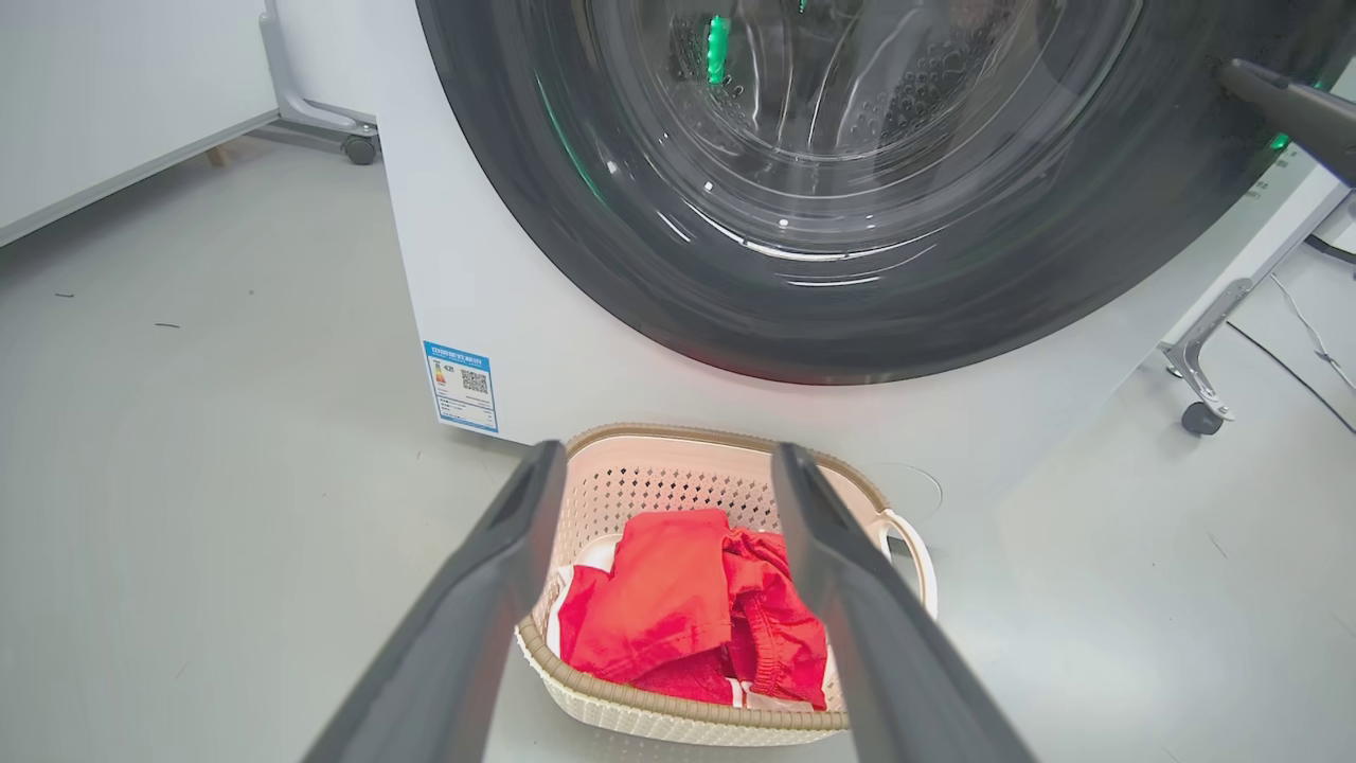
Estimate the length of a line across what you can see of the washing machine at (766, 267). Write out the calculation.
Actual size ~ 57.3 cm
Opposite edges: (405, 267), (1225, 267)
Apparent size = 1225 - 405 = 820 px
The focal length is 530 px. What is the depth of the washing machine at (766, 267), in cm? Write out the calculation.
Distance from the camera = focal length * actual size / apparent size = 530 * 57.3 / 820 = 37.0 cm
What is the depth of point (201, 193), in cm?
70.4
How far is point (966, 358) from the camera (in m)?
0.350
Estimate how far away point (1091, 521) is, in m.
0.630
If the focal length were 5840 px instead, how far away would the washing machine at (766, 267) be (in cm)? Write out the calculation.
Distance from the camera = focal length * actual size / apparent size = 5840 * 57.3 / 820 = 408.1 cm
